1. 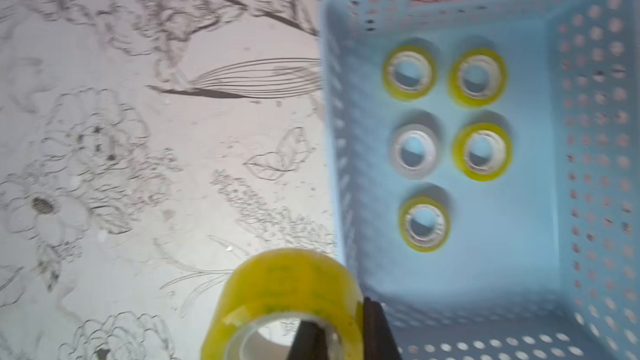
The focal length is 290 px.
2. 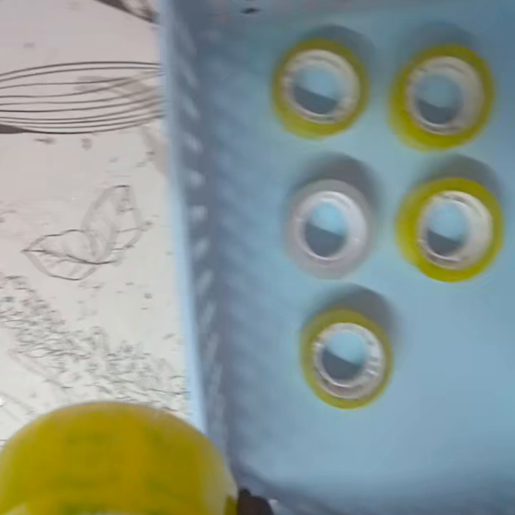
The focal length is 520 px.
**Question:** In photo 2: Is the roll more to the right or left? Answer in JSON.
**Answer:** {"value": "right"}

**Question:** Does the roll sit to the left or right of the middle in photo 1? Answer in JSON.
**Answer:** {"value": "right"}

